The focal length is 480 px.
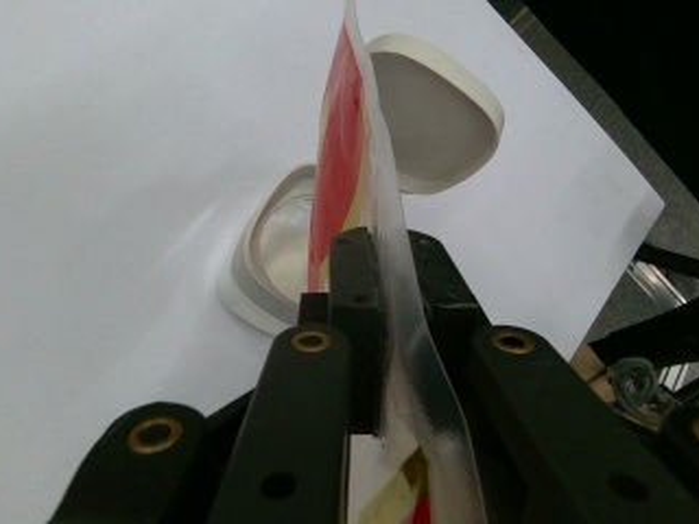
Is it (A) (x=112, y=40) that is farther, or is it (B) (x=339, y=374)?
(A) (x=112, y=40)

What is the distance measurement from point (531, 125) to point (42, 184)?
1.273 feet

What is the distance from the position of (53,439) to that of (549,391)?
284 mm

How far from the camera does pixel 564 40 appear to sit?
1.058 m

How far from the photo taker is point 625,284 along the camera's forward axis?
1.269m

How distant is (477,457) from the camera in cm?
7.2

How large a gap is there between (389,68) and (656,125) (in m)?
1.097

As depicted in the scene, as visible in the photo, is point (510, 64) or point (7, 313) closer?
point (7, 313)

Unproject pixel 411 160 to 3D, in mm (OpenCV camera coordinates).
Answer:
(30, -50, 233)

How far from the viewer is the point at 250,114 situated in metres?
0.341

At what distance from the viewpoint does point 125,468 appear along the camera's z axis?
0.053 metres

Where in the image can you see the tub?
(269, 256)

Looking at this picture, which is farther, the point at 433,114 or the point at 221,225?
the point at 221,225

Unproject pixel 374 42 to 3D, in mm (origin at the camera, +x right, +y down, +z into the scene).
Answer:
(10, -85, 183)

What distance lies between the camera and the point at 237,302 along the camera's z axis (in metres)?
0.305

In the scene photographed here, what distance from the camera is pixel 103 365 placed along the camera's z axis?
273 mm

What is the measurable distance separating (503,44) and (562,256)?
0.660 ft

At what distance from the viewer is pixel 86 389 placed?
267 mm
